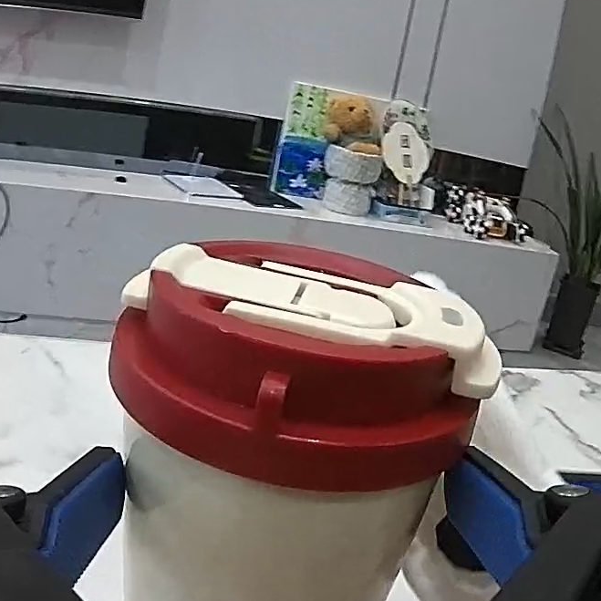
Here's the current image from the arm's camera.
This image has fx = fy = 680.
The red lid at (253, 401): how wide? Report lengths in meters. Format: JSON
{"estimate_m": 0.024}
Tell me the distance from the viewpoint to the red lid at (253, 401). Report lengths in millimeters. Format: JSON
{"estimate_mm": 106}
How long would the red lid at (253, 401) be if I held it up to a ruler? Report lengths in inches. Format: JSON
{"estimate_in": 2.6}
